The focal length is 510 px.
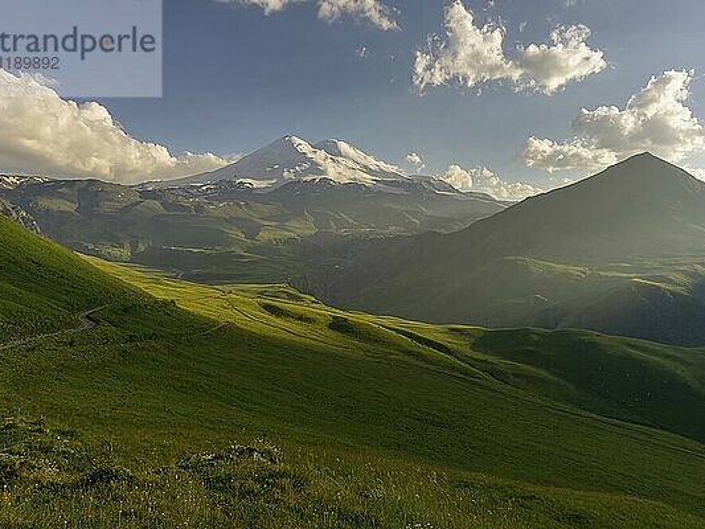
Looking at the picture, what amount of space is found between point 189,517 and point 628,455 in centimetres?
6718

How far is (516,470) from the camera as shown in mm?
50164

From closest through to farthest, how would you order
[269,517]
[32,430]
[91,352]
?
[269,517]
[32,430]
[91,352]

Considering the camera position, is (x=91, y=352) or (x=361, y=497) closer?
(x=361, y=497)

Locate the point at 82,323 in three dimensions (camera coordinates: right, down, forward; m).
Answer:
(-37.24, 8.16, 70.55)

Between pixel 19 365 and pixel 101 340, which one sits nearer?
pixel 19 365

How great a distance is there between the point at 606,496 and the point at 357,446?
66.0ft

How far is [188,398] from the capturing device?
50.6 m

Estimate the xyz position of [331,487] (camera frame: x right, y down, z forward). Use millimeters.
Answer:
(-811, 8610, 19573)

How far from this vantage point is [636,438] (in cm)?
7897

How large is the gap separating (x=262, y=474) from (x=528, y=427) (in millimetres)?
60238

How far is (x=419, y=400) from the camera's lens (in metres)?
74.0

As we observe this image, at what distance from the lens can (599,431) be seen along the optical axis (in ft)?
258

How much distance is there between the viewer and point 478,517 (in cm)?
2134

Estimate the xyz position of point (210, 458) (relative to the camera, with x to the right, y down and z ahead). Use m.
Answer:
(-6.54, 8.98, 23.55)

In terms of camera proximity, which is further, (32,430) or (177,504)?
(32,430)

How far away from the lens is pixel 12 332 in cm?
5845

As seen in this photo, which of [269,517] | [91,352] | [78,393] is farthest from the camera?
[91,352]

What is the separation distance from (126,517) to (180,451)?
15540 millimetres

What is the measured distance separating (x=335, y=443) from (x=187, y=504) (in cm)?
2917

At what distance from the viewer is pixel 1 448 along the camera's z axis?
977 inches

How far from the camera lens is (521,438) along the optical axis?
210 ft

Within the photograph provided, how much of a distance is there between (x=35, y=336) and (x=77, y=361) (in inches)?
399
